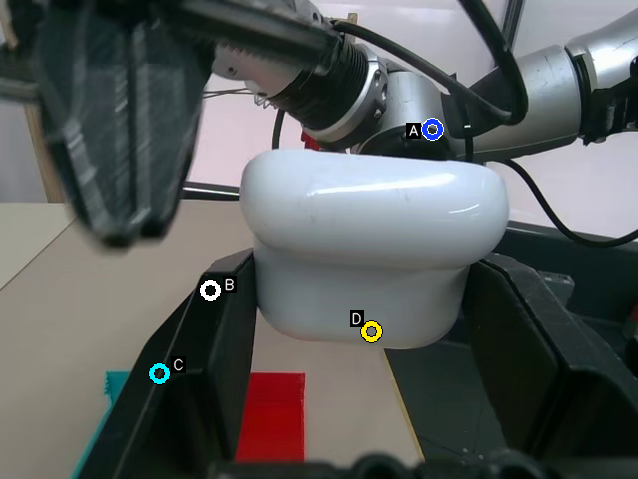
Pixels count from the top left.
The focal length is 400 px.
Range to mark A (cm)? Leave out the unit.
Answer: 24.5
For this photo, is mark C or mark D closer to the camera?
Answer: mark C
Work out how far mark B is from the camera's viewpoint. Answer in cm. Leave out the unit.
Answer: 7.9
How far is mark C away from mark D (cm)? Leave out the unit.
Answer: 4.9
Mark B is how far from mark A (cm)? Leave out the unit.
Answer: 20.6
